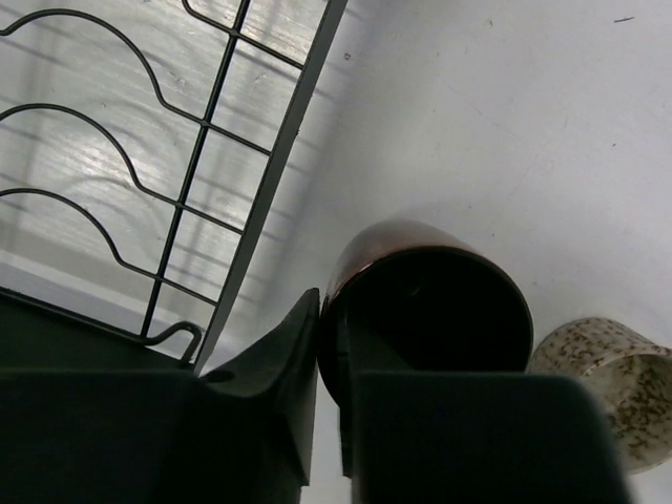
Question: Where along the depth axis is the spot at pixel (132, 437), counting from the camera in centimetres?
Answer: Around 3.1 centimeters.

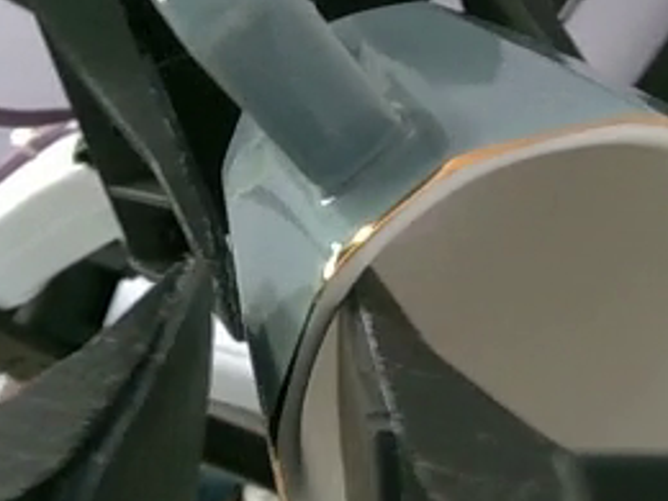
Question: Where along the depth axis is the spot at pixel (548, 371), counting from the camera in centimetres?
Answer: Around 18.1 centimeters.

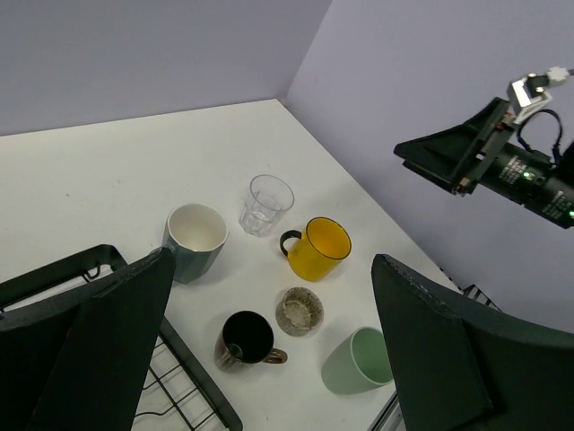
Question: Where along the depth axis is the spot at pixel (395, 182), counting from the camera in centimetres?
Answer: Around 87.9 centimeters.

